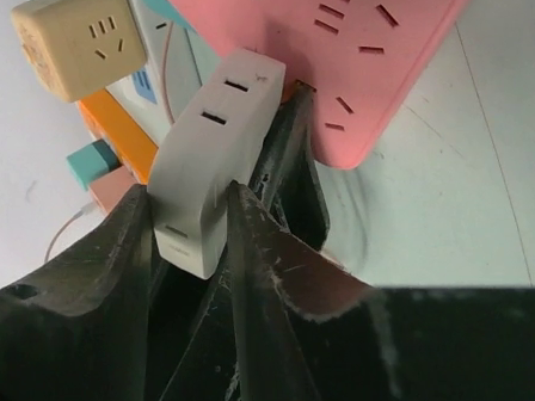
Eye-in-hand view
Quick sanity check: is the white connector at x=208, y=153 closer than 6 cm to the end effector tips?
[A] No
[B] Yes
B
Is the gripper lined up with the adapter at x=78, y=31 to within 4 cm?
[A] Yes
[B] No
B
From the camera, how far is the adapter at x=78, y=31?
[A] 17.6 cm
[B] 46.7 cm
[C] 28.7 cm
C
